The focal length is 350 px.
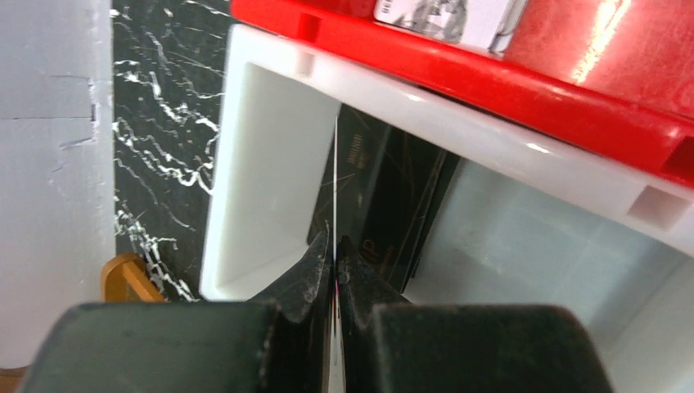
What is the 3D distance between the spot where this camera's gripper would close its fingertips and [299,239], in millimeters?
51

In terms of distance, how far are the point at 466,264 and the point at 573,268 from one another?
0.043 metres

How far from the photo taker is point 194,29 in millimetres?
248

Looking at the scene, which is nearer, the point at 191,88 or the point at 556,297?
the point at 556,297

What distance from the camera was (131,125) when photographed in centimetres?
33.2

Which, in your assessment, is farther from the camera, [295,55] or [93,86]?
[93,86]

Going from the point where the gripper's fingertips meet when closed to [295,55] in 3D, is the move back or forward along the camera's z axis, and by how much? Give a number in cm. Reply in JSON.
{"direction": "back", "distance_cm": 4.6}

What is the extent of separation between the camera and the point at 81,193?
0.388 m

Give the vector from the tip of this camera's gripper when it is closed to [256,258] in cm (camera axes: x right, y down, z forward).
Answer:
(-3.9, 1.1, 2.4)

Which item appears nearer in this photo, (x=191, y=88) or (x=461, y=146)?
(x=461, y=146)

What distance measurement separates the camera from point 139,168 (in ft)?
1.121

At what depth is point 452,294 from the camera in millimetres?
176

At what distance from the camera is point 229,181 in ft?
0.452

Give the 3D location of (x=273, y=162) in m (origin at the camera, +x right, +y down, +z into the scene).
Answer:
(-0.028, -0.016, 0.149)

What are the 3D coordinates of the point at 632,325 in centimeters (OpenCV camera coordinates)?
(11.4, 4.9, 13.6)

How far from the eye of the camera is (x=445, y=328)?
32mm

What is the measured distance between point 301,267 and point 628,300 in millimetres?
127

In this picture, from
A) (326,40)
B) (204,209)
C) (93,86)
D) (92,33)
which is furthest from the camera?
(93,86)

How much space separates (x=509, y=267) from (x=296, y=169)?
106 millimetres

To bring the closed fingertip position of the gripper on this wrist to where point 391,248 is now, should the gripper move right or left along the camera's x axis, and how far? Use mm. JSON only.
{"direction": "right", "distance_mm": 27}

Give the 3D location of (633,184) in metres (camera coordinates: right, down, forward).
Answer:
(0.054, -0.003, 0.065)

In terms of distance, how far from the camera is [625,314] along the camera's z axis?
13.7cm

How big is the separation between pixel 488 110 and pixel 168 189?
0.304m

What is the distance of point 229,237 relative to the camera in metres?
0.151

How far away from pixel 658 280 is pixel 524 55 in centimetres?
9.7

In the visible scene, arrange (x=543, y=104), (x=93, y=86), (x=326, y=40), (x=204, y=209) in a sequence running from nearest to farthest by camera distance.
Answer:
1. (x=543, y=104)
2. (x=326, y=40)
3. (x=204, y=209)
4. (x=93, y=86)

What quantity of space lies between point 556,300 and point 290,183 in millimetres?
127
